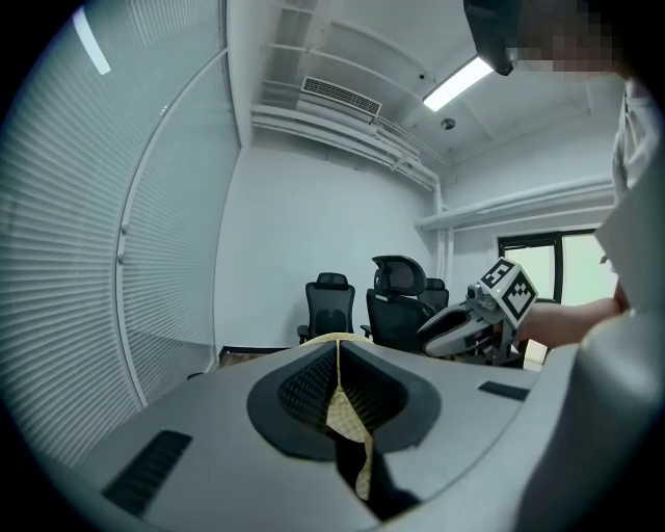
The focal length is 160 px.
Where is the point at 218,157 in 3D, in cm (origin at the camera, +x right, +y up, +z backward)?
(-95.0, 89.6, -97.7)

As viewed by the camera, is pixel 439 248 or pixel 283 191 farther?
pixel 439 248

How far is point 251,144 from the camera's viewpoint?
5.506 ft

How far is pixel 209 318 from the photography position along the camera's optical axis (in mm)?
1209

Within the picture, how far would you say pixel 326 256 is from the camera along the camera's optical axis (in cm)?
202.6

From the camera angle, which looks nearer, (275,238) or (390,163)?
(275,238)

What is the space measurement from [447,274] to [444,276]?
86 mm

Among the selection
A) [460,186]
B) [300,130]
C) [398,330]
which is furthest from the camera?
[460,186]

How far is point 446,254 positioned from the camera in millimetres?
2262

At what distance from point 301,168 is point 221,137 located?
117.3cm

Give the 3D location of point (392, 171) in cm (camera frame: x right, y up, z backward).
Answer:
(106.1, 168.6, -249.3)

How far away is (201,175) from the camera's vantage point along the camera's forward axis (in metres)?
0.81

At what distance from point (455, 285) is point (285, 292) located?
253.9 cm

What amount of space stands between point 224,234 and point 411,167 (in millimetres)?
2818

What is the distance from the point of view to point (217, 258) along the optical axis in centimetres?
134.7

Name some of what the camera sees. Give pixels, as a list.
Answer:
- yellow cloth [348, 416]

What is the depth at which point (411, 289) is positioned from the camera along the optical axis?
0.60 m

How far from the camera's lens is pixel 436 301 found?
197.4cm
